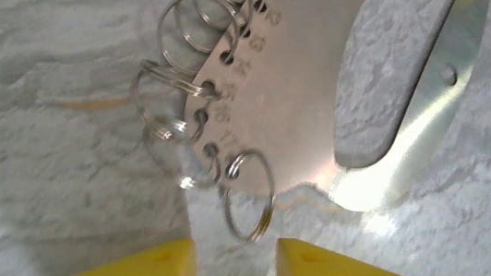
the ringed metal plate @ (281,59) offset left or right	14mm right
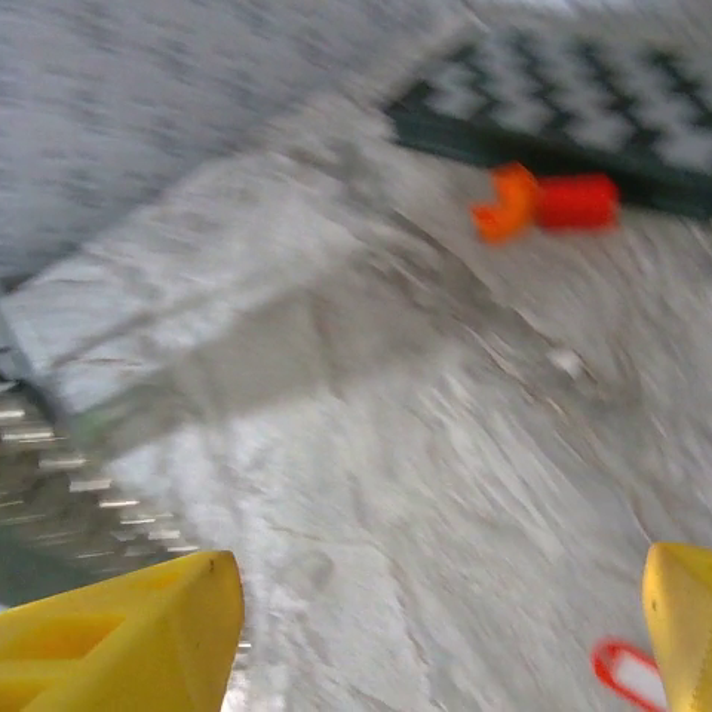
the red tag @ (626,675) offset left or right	93mm right
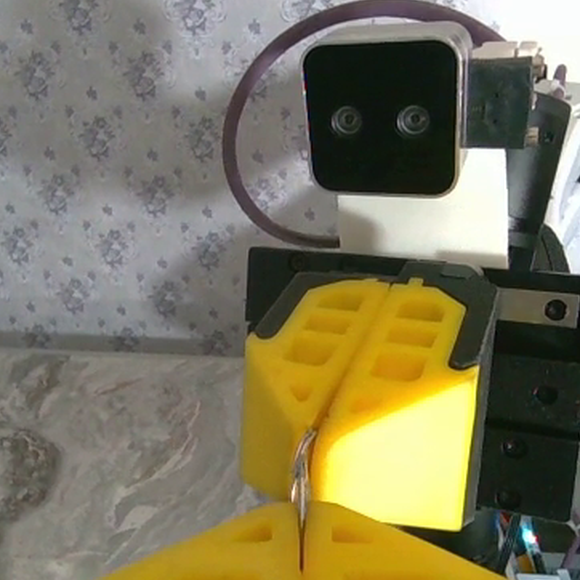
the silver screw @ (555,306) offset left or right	71mm right
